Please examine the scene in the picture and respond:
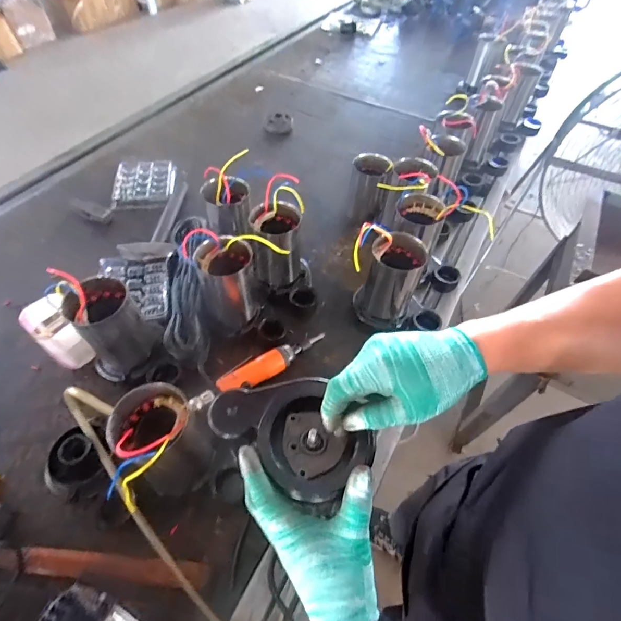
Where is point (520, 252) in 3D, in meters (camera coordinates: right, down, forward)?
(1.149, -0.314, 2.078)

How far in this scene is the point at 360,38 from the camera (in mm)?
1569

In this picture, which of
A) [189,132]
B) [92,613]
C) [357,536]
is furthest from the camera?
[189,132]

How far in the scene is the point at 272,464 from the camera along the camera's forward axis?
14.26 inches

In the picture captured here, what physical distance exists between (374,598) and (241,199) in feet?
2.071

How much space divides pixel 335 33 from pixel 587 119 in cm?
101.5

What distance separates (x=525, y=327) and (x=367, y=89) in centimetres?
123.7

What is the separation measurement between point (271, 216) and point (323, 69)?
1.002 metres

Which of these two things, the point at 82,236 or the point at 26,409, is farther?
the point at 82,236

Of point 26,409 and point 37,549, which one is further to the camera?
point 26,409

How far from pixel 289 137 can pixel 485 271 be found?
107.8cm

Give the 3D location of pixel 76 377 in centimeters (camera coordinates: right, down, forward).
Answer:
(-40.3, 11.5, 65.4)

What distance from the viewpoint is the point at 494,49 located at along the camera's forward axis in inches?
46.12

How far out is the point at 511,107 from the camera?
1070mm

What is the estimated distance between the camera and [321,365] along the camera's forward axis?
2.238ft

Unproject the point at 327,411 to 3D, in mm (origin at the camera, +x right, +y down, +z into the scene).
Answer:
(16, 93, 349)

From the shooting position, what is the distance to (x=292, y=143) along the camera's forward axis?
1.143 metres

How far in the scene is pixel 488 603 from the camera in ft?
0.997

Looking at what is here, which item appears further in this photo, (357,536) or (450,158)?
(450,158)

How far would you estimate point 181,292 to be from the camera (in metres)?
0.714

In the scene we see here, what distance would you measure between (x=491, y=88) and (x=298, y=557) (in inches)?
43.49

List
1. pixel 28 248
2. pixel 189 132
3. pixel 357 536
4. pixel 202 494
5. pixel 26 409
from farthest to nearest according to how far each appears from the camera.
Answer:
pixel 189 132 → pixel 28 248 → pixel 26 409 → pixel 202 494 → pixel 357 536

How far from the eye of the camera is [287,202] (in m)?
0.691
